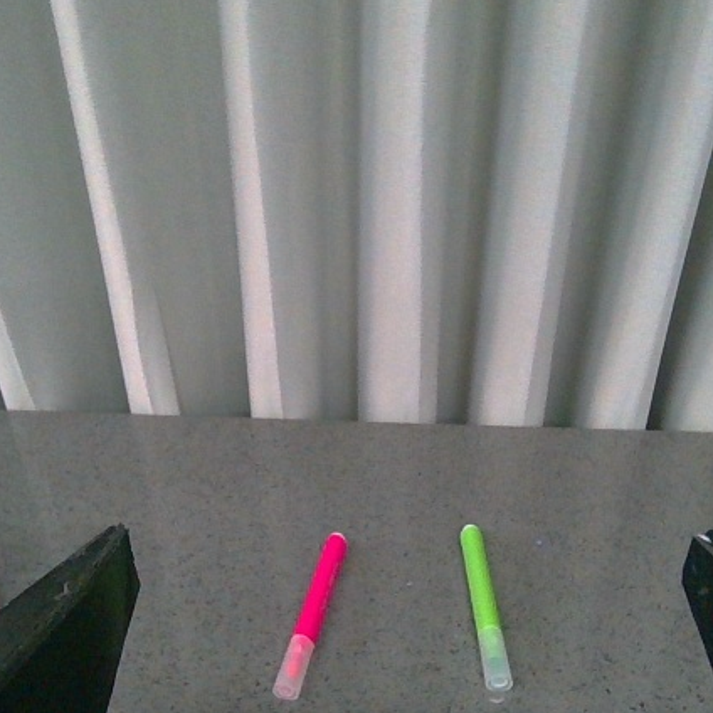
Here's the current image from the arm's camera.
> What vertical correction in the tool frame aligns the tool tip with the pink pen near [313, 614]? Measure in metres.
Down: 0.263 metres
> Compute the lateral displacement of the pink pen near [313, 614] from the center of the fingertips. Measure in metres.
Left: 0.028 metres
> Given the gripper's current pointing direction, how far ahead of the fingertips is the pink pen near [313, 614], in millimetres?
About 224 millimetres
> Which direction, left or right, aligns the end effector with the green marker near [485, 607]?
Right
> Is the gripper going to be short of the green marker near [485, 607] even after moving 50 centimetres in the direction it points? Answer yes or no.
No
